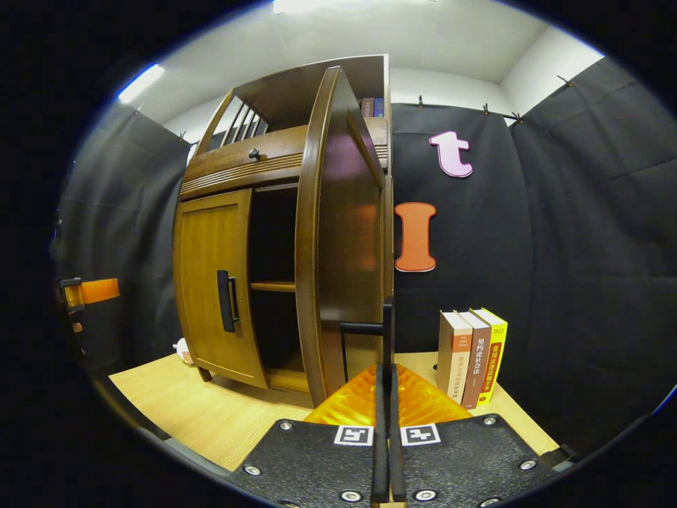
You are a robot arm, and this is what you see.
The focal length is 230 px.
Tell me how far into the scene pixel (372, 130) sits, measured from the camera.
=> About 39.1 centimeters.
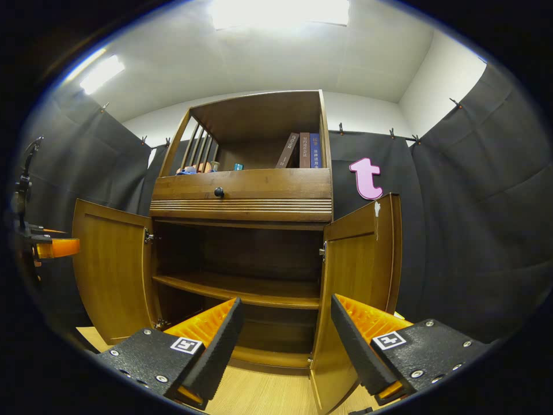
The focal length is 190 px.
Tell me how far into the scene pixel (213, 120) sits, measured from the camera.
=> About 80.8 centimeters.
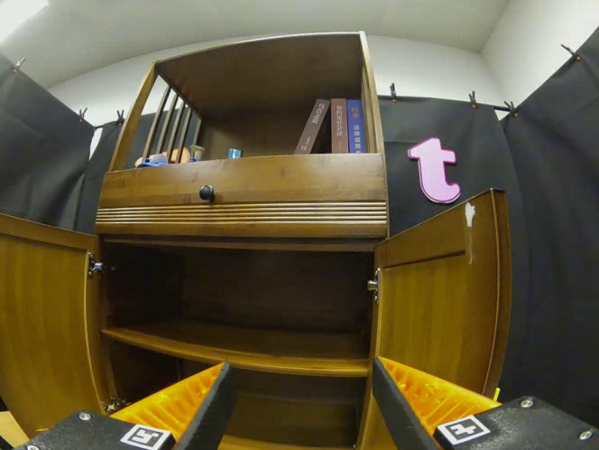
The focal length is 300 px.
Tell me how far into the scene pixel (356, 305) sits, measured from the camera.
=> About 79.8 centimeters.
